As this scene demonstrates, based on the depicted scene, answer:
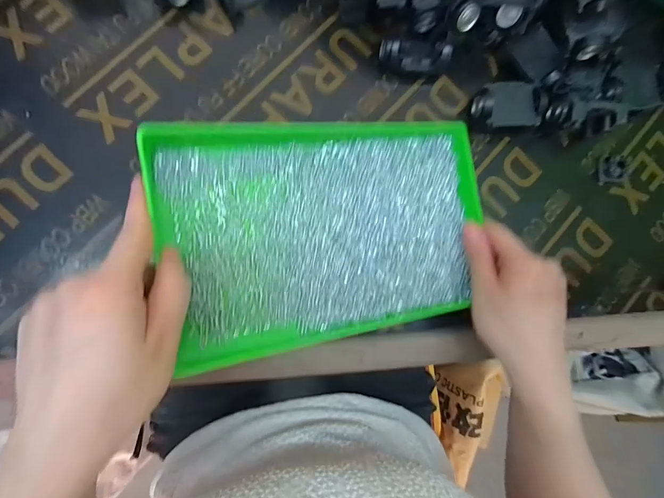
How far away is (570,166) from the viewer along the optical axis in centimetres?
34.2

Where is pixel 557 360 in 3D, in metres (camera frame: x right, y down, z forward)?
(0.164, 0.081, 0.249)

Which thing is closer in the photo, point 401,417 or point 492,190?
point 492,190

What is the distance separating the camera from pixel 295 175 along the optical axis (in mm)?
258

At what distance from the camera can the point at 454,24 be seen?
28.3 centimetres

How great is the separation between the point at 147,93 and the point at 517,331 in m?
0.350

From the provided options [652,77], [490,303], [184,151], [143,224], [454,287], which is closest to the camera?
[143,224]

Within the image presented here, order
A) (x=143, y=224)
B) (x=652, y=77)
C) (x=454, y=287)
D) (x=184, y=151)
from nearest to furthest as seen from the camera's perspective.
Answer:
1. (x=143, y=224)
2. (x=184, y=151)
3. (x=454, y=287)
4. (x=652, y=77)

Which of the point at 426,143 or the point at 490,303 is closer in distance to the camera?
the point at 490,303

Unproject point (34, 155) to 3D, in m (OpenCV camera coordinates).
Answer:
(-0.240, -0.076, 0.276)

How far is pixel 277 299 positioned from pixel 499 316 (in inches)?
6.30

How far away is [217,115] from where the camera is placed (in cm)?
30.0

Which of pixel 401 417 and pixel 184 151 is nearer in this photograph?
pixel 184 151

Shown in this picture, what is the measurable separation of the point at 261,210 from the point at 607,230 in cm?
33.8

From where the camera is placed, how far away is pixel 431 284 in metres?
0.283

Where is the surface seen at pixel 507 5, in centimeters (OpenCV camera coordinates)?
(14.7, -20.4, 28.5)

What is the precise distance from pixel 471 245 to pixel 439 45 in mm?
175

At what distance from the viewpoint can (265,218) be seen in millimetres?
248

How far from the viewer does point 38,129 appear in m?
0.277

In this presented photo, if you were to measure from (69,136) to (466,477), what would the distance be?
75.6 cm

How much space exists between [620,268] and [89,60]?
0.516m

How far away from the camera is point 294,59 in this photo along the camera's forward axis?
310 millimetres

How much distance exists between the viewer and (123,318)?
6.39 inches
